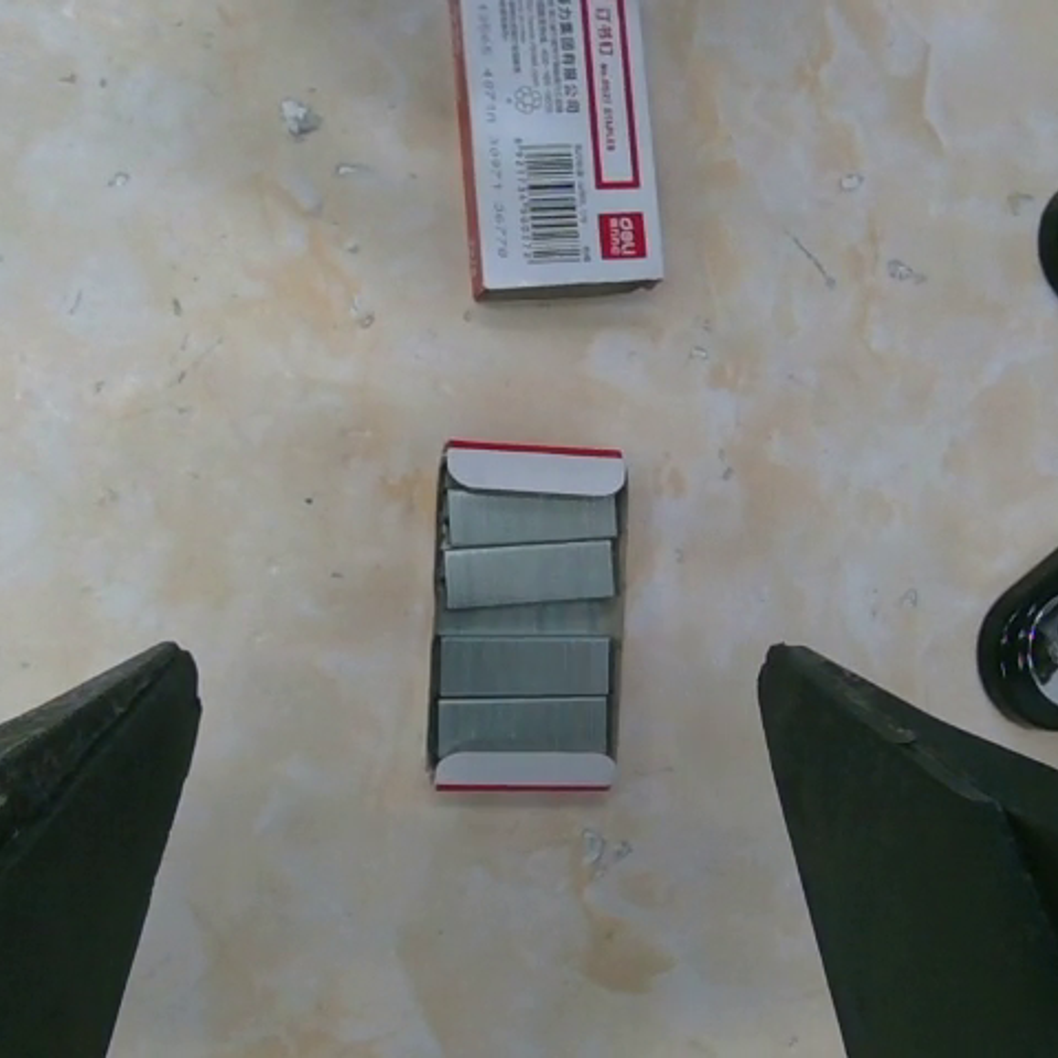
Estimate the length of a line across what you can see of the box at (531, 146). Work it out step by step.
Actual size ~ 4.0 cm
Opposite edges: (464, 152), (651, 137)
Size in pixels = sqrt((651 - 464)**2 + (152 - 137)**2) = 188 px
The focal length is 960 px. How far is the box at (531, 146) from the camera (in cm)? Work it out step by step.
Depth = focal length * actual size / size in pixels = 960 * 4.0 / 188 = 20.4 cm
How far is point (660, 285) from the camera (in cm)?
21.7
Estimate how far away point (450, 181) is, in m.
0.209
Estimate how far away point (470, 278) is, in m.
0.209
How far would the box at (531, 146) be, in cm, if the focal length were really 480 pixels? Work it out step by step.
Depth = focal length * actual size / size in pixels = 480 * 4.0 / 188 = 10.2 cm
